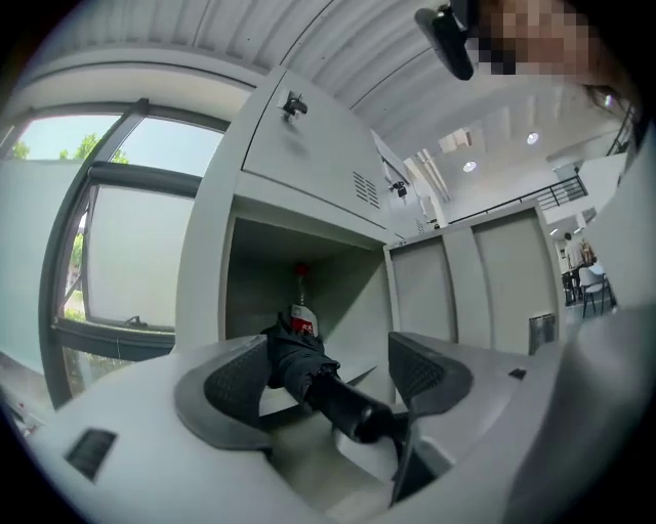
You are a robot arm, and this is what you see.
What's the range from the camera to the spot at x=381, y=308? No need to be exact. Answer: approximately 28cm
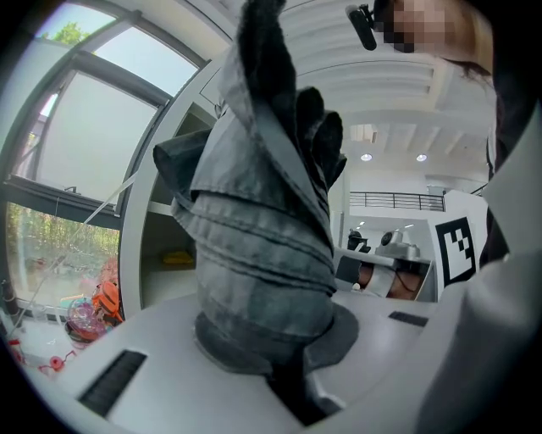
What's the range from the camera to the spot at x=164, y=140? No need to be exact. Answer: approximately 16cm
